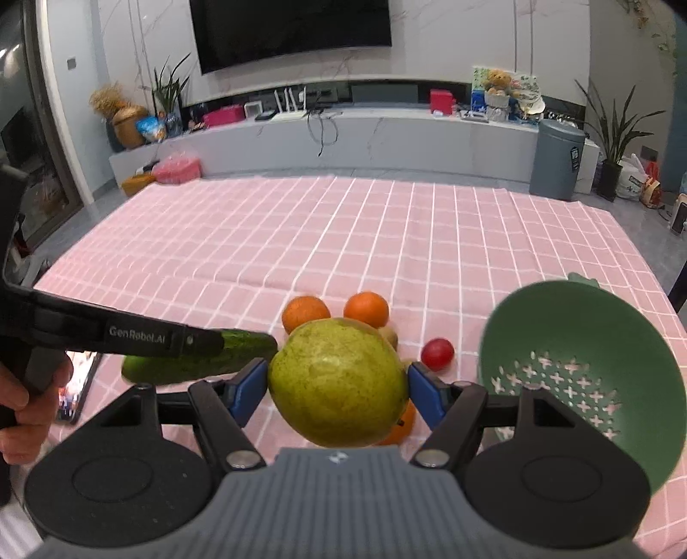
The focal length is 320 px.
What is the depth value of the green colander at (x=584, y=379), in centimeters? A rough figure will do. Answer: Approx. 23 centimetres
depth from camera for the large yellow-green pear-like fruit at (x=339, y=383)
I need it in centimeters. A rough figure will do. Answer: Approx. 11 centimetres
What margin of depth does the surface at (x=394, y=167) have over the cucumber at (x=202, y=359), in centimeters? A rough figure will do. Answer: Approx. 144 centimetres
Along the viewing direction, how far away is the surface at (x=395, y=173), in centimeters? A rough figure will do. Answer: Approx. 160 centimetres
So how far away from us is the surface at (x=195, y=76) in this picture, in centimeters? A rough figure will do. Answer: Approx. 164 centimetres
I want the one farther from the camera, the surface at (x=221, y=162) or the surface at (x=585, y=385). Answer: The surface at (x=221, y=162)
